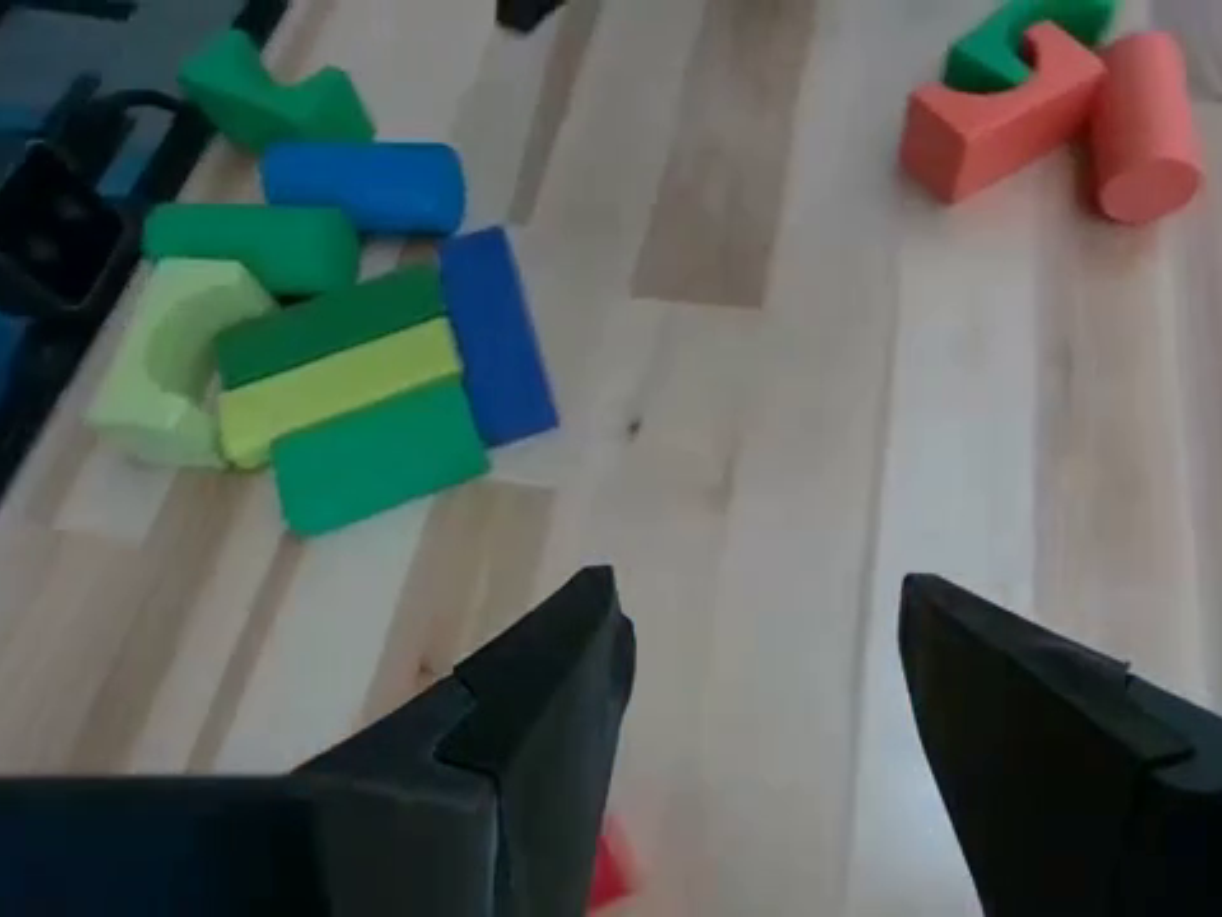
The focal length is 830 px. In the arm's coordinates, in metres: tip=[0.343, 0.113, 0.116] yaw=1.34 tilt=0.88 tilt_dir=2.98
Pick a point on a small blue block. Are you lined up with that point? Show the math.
Small blue block: at (390, 182)
Going straight down, the gripper lands at: (769, 764)
Error right in the picture ≈ -0.120 m
Error up in the picture ≈ 0.182 m
Picture right, in the arm's axes = (cos(yaw), sin(yaw)) = (cos(1.34), sin(1.34)) = (0.229, 0.973)
Picture up, in the arm's axes = (-sin(yaw), cos(yaw)) = (-0.973, 0.229)
Move = error right · picture right + error up · picture up = -0.120 · (0.229, 0.973) + 0.182 · (-0.973, 0.229) = (-0.205, -0.075) m
Goal = tip + move = (0.343, 0.113) + (-0.205, -0.075) = (0.138, 0.038) m
Length of the move = √((-0.205)² + (-0.075)²) = 0.218 m
Lined up (within 0.02 m)? 0.218 ≥ 0.02, so no
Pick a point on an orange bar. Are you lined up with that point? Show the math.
Orange bar: at (973, 136)
Going straight down, the gripper lands at: (769, 764)
Error right in the picture ≈ 0.073 m
Error up in the picture ≈ 0.184 m
Picture right, in the arm's axes = (cos(yaw), sin(yaw)) = (cos(1.34), sin(1.34)) = (0.229, 0.973)
Picture up, in the arm's axes = (-sin(yaw), cos(yaw)) = (-0.973, 0.229)
Move = error right · picture right + error up · picture up = 0.073 · (0.229, 0.973) + 0.184 · (-0.973, 0.229) = (-0.162, 0.113) m
Goal = tip + move = (0.343, 0.113) + (-0.162, 0.113) = (0.181, 0.226) m
Length of the move = √((-0.162)² + 0.113²) = 0.198 m
Lined up (within 0.02 m)? 0.198 ≥ 0.02, so no
